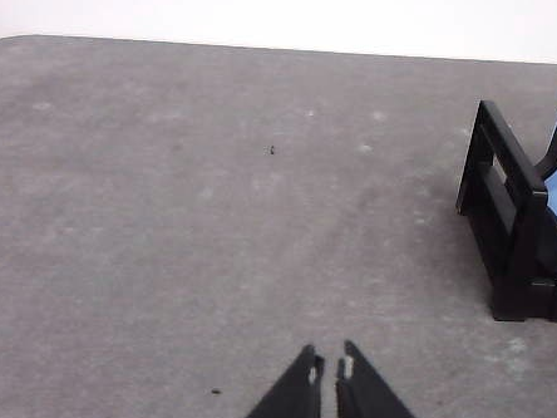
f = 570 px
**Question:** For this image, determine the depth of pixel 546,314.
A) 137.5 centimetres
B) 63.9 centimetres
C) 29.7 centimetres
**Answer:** C)

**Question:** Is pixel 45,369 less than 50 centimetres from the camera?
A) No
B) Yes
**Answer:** B)

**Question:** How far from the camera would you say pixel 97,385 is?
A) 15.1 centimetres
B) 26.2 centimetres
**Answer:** B)

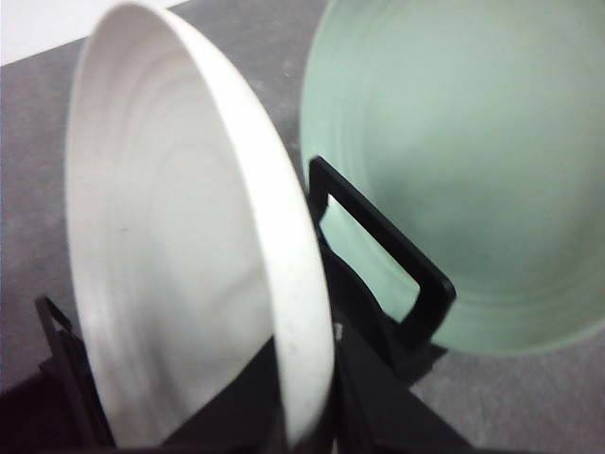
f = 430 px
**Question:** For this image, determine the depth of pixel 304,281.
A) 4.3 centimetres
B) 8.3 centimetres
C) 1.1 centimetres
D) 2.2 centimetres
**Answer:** B)

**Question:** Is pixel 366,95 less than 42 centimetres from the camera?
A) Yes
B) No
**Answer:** A)

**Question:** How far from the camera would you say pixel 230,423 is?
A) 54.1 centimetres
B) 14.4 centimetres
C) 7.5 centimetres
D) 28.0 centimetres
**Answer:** C)

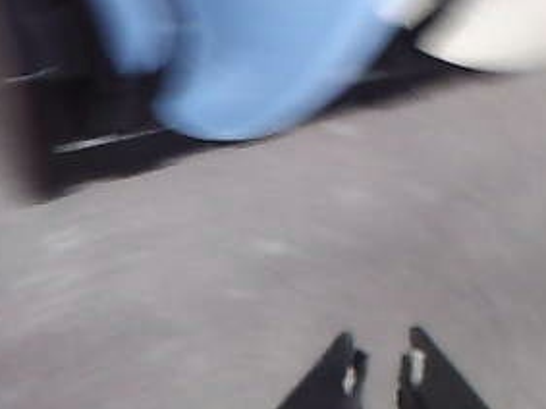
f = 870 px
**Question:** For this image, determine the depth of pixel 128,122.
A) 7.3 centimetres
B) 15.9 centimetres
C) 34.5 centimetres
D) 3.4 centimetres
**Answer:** C)

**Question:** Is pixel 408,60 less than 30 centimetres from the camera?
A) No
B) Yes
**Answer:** A)

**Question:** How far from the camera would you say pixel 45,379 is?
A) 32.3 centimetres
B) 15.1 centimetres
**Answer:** A)

